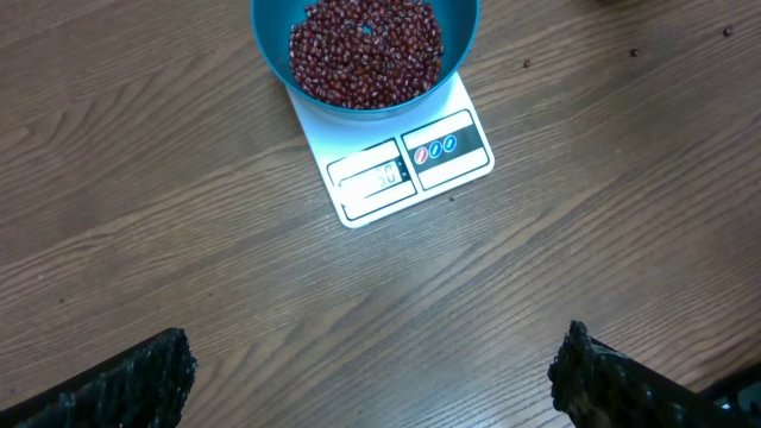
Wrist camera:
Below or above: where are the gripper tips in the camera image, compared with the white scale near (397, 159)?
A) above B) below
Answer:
B
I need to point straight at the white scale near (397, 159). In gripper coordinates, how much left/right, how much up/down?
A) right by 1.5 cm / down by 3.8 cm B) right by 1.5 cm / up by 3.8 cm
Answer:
A
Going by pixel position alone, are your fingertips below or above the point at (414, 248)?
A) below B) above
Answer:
A
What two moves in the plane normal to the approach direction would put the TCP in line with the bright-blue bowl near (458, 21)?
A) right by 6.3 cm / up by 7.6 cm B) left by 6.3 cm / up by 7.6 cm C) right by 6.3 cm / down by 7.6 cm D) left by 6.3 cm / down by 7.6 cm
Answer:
A
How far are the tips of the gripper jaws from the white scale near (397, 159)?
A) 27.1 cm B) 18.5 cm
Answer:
A
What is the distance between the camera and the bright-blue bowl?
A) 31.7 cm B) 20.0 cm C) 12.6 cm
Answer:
A
